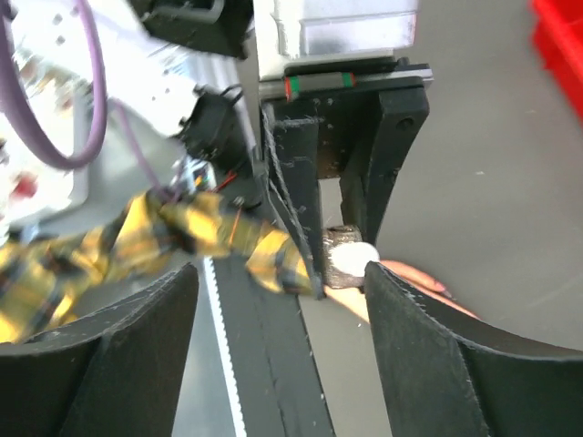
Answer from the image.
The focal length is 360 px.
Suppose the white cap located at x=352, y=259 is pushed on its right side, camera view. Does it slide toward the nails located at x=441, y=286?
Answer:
no
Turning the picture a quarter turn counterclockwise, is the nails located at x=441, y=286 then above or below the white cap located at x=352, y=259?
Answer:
above
